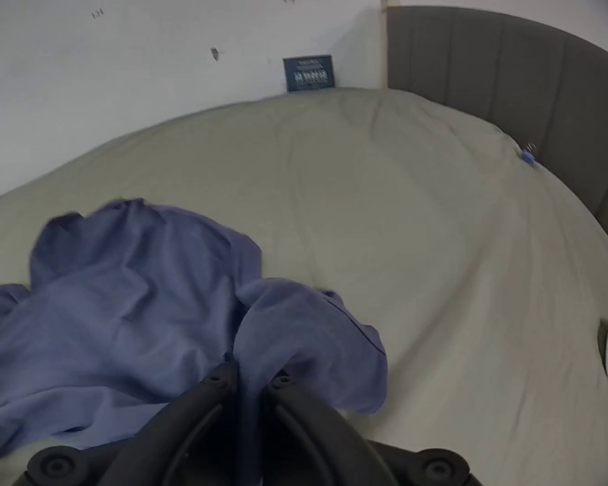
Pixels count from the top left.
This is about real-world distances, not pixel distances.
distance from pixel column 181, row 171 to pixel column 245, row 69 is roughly 23 in
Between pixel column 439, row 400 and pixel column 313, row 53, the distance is 39 in.
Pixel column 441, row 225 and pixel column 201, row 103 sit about 33 in from each other.
